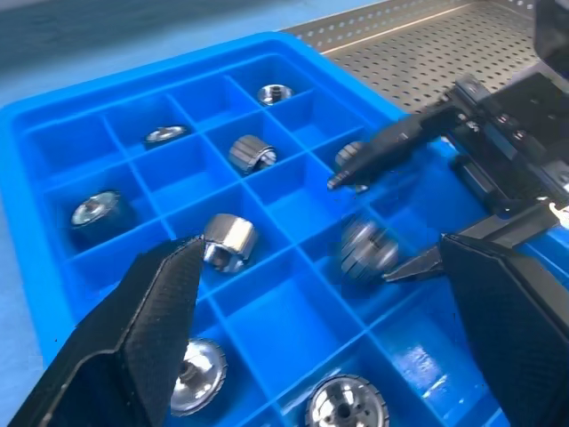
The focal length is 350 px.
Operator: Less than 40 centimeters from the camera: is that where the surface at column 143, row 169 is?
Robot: Yes.
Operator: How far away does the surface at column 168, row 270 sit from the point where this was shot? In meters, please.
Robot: Approx. 0.08 meters.
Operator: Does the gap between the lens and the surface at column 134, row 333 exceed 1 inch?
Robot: Yes.
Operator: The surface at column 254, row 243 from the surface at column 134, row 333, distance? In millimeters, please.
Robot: Approx. 146 millimeters.
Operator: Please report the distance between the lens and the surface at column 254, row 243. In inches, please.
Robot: Approx. 8 inches.
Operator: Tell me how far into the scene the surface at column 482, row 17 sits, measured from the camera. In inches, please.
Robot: Approx. 19 inches.
